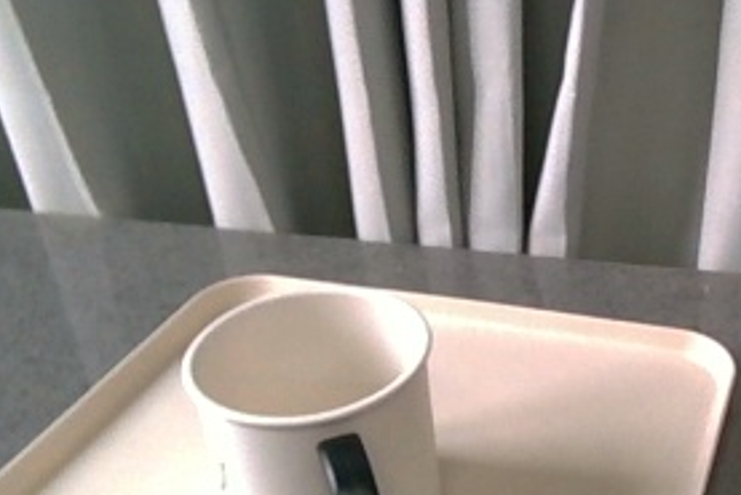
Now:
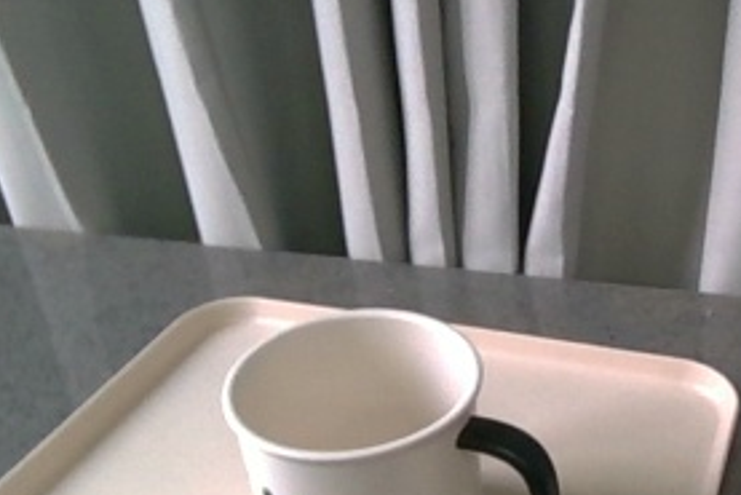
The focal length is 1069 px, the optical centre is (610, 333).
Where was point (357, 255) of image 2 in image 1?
[366, 236]
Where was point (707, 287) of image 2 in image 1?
[705, 265]
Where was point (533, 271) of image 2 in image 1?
[537, 251]
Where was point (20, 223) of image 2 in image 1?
[39, 208]
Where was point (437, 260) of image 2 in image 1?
[444, 241]
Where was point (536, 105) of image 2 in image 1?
[539, 93]
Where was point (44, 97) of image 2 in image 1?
[63, 85]
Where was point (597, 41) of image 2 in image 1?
[598, 26]
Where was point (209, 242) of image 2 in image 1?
[223, 225]
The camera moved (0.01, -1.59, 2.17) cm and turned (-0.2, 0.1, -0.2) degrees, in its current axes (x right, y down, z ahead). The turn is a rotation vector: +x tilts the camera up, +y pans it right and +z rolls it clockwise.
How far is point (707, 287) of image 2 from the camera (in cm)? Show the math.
Match in image 1: (705, 265)
Lens distortion: small
With the camera's turn undone = (705, 265) rotated by (0.2, -0.1, 0.2) degrees = (703, 262)
Shift in y = 262 − 287 = -25 px
Pixels from centre = 262 − 333 = -71 px
Depth = (focal length × move down − pixels from centre × move ahead) / shift = (1069 × (-1.59) − (-71) × 2.17) / (-25) = (-1699.71 − (-154.07)) / (-25) = -1545.64 / (-25) = 61.8 cm
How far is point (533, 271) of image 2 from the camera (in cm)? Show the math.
Match in image 1: (537, 251)
Lens distortion: small
With the camera's turn undone = (537, 251) rotated by (0.2, -0.1, 0.2) degrees = (535, 247)
Shift in y = 247 − 271 = -24 px
Pixels from centre = 247 − 333 = -86 px
Depth = (focal length × move down − pixels from centre × move ahead) / shift = (1069 × (-1.59) − (-86) × 2.17) / (-24) = (-1699.71 − (-186.62)) / (-24) = -1513.09 / (-24) = 63.0 cm
